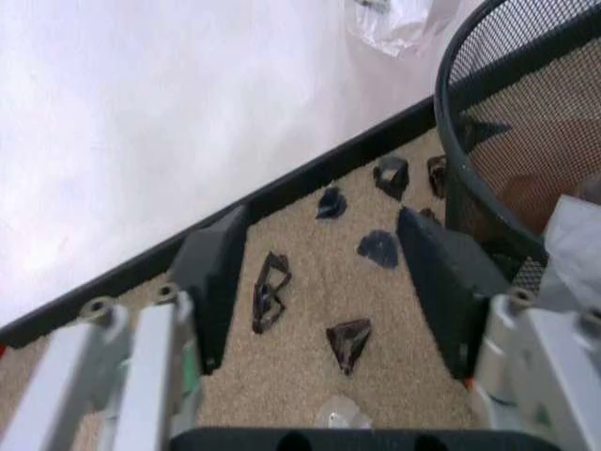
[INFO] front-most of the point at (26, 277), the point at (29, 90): the point at (29, 90)
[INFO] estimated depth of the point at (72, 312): 57 cm
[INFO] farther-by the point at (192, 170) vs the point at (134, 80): 9 cm
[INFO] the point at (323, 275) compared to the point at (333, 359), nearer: the point at (333, 359)
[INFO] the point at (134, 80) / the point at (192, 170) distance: 13 cm
